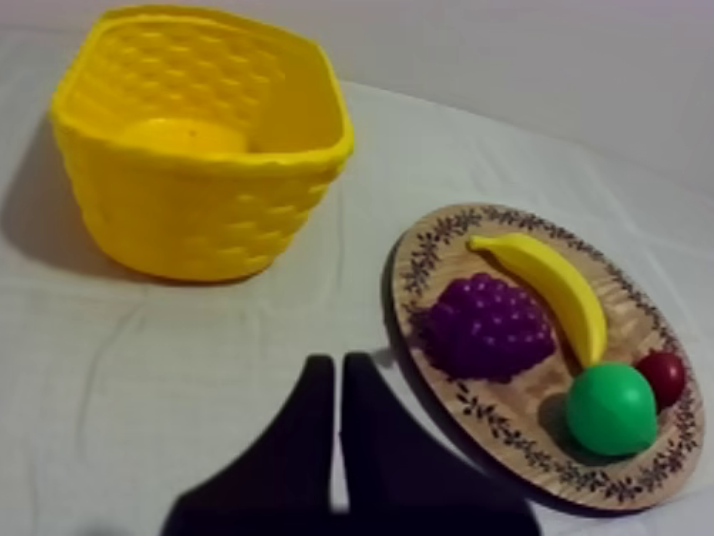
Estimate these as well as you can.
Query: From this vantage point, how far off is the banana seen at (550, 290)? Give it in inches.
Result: 18.5 in
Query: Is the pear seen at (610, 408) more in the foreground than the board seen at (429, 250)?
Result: yep
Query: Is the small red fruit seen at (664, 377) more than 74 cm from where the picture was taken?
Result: nope
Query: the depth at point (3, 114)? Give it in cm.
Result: 42.6 cm
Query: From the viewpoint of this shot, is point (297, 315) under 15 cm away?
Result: nope
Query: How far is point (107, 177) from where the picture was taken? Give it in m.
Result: 0.283 m
